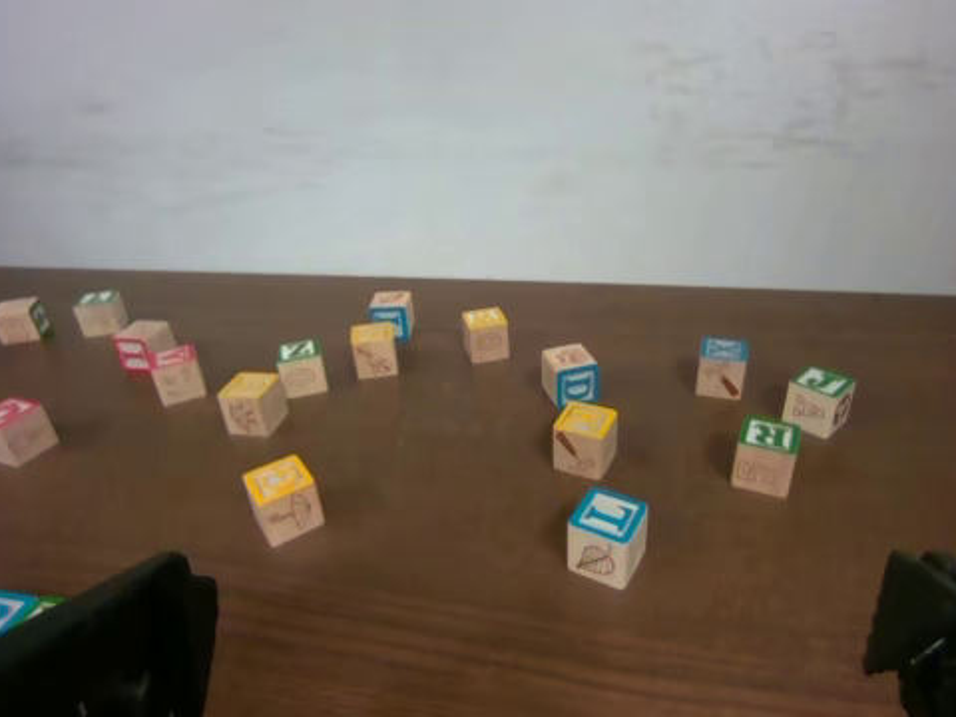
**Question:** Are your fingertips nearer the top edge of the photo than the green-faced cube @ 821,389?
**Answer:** no

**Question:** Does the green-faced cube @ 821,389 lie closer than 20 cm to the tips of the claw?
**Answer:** no

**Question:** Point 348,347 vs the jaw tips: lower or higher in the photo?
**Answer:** higher

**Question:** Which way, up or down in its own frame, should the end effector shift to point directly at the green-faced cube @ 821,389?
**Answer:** down

